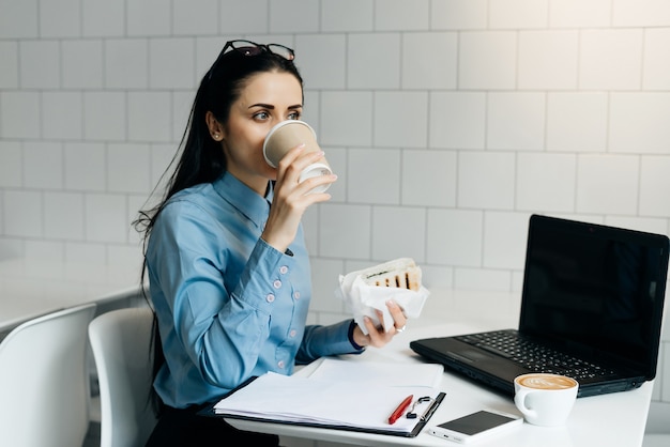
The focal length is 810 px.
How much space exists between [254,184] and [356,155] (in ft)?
2.90

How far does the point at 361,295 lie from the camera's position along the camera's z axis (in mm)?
1355

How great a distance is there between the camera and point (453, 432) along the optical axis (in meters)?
1.10

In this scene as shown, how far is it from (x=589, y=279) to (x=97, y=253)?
1.74 meters

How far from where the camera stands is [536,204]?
7.43ft

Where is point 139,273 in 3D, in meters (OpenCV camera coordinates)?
(-0.61, 0.15, 2.52)

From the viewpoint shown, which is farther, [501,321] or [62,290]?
[62,290]

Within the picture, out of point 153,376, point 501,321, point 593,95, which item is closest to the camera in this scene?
point 153,376

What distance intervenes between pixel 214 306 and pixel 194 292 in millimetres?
41

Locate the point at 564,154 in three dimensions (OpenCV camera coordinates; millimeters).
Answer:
(629, -189, 2229)

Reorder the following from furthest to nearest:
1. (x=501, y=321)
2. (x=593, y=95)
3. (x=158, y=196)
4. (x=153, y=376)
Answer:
(x=158, y=196), (x=593, y=95), (x=501, y=321), (x=153, y=376)

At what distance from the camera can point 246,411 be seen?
116 centimetres

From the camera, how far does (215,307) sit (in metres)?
1.33

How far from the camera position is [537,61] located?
7.29ft

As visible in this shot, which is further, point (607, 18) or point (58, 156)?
point (58, 156)

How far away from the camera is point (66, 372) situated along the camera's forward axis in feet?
5.57

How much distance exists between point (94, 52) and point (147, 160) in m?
0.39

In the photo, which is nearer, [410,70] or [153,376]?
[153,376]

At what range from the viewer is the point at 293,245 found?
1.65 metres

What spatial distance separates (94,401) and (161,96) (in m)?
0.97

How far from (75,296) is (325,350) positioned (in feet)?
2.85

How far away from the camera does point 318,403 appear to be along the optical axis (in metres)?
1.19

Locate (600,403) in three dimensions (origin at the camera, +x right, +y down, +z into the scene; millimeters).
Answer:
(412, 279, 1259)
